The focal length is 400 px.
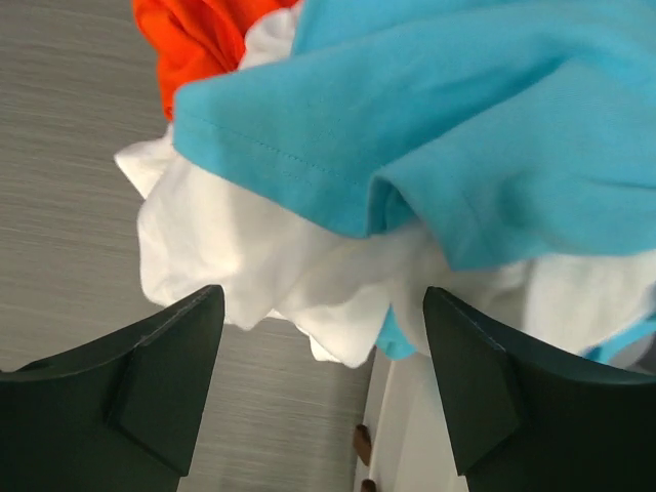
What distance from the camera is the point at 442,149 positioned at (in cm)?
11.2

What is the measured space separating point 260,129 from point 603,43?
0.354ft

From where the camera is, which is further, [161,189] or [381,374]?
[381,374]

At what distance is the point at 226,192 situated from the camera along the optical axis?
155mm

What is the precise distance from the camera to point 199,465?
1.459 feet

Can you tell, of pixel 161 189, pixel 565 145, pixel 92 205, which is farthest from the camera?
pixel 92 205

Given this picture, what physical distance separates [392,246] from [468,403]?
0.06 metres

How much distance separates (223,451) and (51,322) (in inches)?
9.16

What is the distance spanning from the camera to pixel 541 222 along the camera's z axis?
4.62 inches

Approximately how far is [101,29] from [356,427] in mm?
462

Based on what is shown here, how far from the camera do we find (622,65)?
0.12 meters

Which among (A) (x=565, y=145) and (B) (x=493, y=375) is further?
(A) (x=565, y=145)

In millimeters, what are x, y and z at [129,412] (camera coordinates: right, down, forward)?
(-40, 34, 80)

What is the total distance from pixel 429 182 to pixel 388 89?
34 millimetres

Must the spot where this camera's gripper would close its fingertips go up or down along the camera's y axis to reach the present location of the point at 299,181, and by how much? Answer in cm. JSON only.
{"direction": "up", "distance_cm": 3.9}

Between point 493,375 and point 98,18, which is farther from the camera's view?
point 98,18

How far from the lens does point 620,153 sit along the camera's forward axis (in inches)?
4.71

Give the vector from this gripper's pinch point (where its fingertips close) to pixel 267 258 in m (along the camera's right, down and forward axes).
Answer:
(-0.022, -0.013, 0.011)

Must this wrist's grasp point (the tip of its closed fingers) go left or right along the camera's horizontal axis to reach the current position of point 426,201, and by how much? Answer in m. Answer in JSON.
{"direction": "right", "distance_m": 0.030}

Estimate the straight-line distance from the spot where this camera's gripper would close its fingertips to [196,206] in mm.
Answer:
63

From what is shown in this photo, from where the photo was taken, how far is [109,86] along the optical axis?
0.39m

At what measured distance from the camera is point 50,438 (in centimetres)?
6.0

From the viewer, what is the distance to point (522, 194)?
116mm

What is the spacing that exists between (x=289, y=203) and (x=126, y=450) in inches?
3.28

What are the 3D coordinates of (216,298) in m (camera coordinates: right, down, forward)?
(-0.039, 0.018, 0.139)

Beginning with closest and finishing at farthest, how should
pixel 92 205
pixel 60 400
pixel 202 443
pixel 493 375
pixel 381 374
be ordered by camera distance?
1. pixel 60 400
2. pixel 493 375
3. pixel 381 374
4. pixel 92 205
5. pixel 202 443

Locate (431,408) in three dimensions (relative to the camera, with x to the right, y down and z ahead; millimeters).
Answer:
(60, 96, 235)
